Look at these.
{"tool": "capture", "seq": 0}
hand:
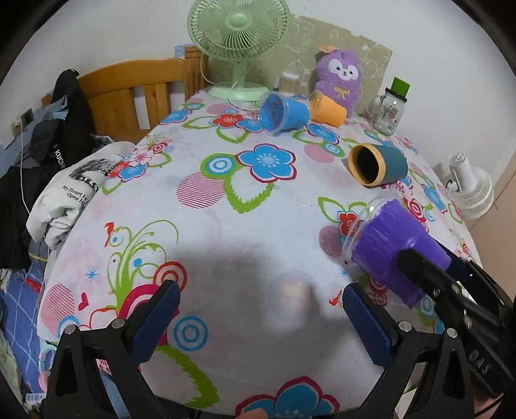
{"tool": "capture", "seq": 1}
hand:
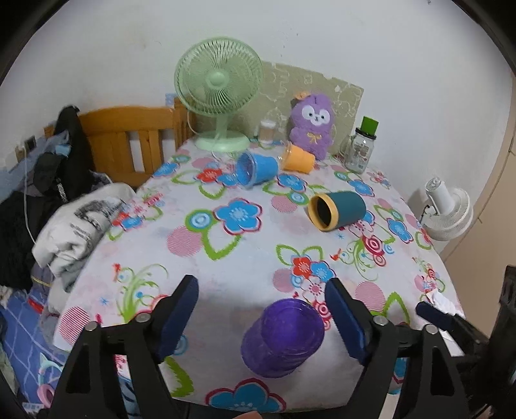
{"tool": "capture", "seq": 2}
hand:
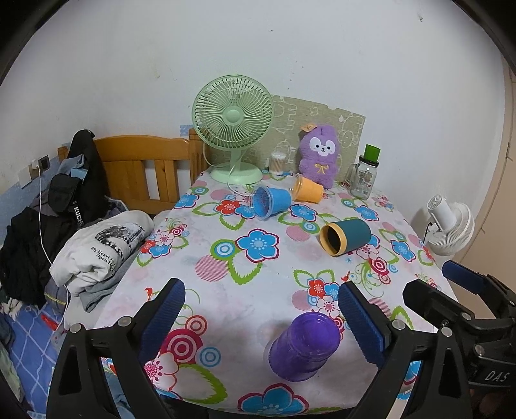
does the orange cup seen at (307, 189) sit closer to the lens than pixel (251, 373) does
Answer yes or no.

no

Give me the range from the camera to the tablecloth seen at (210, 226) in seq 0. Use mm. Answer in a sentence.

It's roughly 189 millimetres from the lens.

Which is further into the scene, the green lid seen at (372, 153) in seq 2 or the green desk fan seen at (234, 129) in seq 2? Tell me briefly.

Farther: the green lid

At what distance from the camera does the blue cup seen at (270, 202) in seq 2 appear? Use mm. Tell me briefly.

415 millimetres or so.

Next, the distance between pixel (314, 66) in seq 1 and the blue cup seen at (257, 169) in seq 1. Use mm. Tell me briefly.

approx 461 millimetres

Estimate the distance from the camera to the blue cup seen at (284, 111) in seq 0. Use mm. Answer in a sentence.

The camera is 279 millimetres from the blue cup seen at (284, 111) in seq 0.

